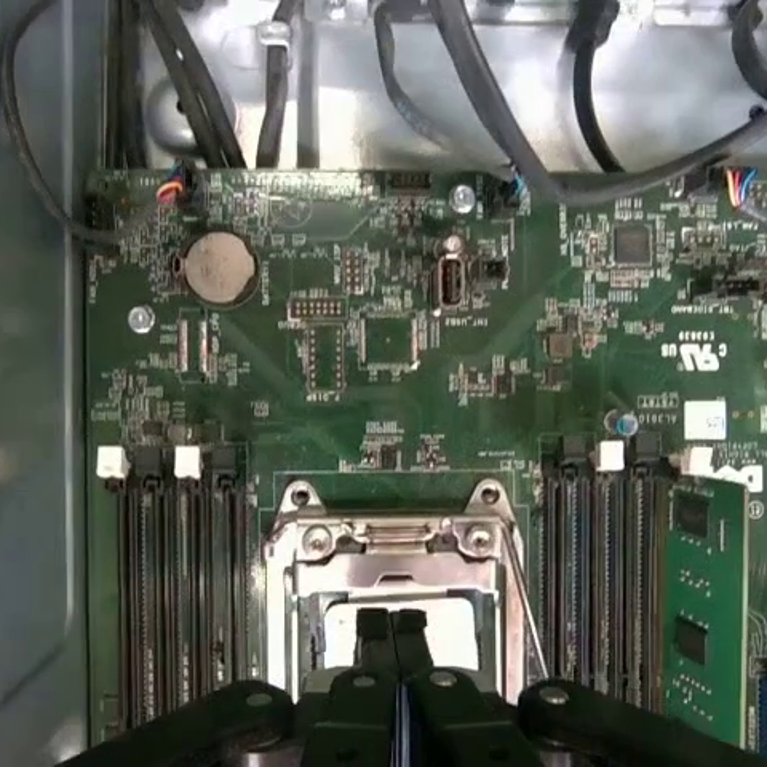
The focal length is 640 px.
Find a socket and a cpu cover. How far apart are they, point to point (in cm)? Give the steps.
Socket: pixel (532, 615), depth: about 18.7 cm
Cpu cover: pixel (385, 545), depth: about 18.1 cm
Gap across the image: about 4.9 cm
Depth gap = 18.7 - 18.1 = 0.6 cm
Total distance = sqrt(gap across the image^2 + depth gap^2) = sqrt(4.9^2 + 0.6^2) = 4.9 cm
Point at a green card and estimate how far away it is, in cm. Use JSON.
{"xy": [699, 608], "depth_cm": 17.0}
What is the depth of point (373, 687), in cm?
10.9
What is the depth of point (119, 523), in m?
0.182
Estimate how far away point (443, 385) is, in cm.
18.8
